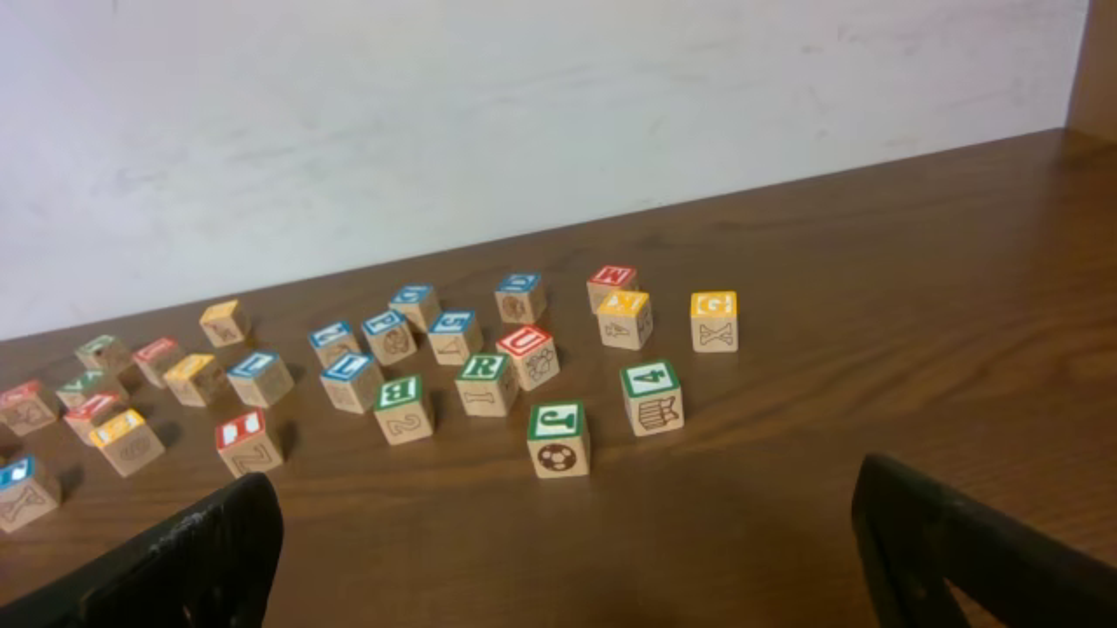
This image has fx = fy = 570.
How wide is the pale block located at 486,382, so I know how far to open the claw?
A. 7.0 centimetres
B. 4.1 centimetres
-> B.
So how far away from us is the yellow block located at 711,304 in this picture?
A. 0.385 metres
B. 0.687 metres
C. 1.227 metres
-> A.
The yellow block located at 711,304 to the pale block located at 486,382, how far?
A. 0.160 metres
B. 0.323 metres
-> A.
